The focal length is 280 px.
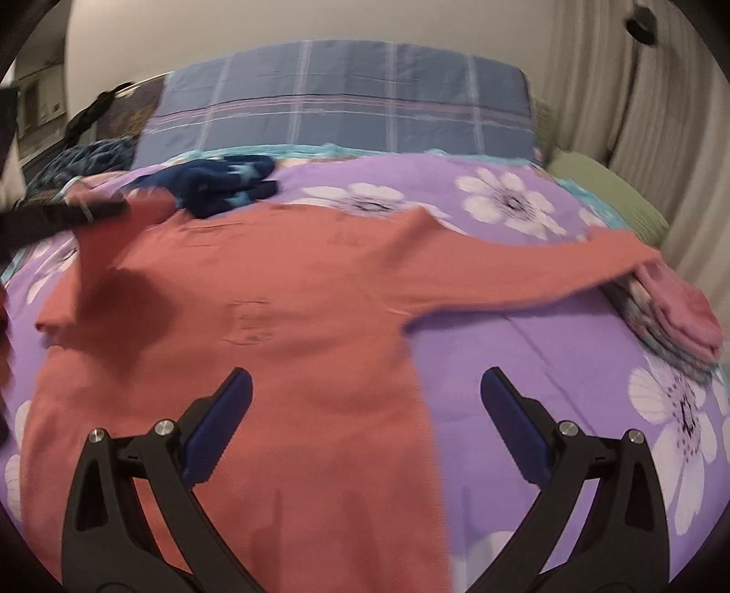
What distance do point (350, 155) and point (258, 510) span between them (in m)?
0.821

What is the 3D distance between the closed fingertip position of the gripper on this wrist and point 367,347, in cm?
6.4

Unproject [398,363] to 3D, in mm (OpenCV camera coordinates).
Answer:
(22, 48, 180)

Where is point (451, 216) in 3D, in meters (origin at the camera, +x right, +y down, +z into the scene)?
(0.136, -0.117, 0.423)

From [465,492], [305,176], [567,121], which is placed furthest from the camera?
[567,121]

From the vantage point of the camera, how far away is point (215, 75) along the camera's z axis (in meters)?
0.699

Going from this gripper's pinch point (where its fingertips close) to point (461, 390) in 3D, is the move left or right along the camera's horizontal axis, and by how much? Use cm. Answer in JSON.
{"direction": "right", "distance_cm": 6.3}

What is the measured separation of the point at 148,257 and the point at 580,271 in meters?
0.486

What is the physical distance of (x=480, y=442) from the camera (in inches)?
5.71

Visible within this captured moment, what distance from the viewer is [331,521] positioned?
0.369 ft

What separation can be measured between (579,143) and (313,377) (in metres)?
1.398

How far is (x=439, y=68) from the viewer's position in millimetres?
772

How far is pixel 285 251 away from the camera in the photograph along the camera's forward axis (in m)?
0.271

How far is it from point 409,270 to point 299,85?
85.8cm

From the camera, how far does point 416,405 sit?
0.159 meters

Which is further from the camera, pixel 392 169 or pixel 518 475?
pixel 392 169

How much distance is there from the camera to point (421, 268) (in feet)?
0.834

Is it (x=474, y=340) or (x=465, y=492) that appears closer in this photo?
(x=465, y=492)

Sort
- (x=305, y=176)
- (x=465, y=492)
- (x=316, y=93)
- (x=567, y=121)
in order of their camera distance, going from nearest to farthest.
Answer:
(x=465, y=492) < (x=305, y=176) < (x=316, y=93) < (x=567, y=121)

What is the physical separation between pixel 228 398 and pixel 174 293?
0.653 feet

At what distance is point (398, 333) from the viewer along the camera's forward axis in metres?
0.195

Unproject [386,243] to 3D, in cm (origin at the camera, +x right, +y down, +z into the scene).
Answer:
(2.0, -4.5, 26.9)

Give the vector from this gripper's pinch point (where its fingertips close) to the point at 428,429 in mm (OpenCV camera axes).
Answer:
(36, 45, 17)

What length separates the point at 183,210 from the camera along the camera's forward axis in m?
0.311

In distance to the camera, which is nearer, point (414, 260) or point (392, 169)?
point (414, 260)

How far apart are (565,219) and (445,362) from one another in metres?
0.522

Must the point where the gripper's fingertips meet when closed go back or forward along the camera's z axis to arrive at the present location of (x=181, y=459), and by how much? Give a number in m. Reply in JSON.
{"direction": "back", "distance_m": 0.074}
